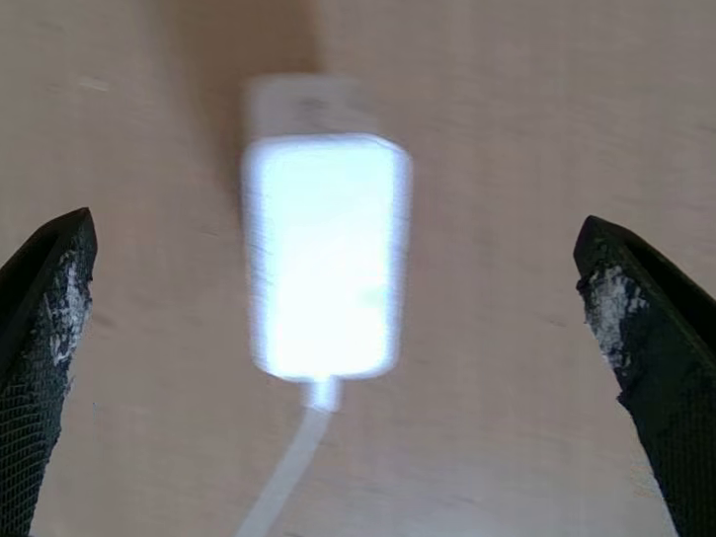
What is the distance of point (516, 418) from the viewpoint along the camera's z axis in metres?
0.198

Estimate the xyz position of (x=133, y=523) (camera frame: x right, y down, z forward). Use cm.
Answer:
(-6.6, 7.5, 18.5)

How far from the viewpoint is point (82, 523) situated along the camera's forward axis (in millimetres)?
183

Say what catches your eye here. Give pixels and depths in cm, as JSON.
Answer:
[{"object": "adapter", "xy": [328, 254], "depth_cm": 11.5}]

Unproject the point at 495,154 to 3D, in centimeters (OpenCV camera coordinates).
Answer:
(3.6, -3.1, 17.9)

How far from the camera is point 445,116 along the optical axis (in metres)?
0.175

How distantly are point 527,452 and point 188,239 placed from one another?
0.390 ft

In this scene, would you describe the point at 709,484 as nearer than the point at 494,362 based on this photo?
Yes

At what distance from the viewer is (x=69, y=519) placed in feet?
0.597

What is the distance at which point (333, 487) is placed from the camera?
19.3 cm

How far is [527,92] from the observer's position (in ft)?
0.581

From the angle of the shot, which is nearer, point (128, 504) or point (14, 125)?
point (14, 125)

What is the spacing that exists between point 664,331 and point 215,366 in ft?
0.390

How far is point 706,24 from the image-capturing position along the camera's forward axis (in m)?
0.181

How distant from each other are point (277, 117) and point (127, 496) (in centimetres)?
11.6

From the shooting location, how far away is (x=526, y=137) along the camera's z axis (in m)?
0.180

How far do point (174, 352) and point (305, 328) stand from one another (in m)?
0.070

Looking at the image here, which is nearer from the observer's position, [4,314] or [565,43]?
[4,314]
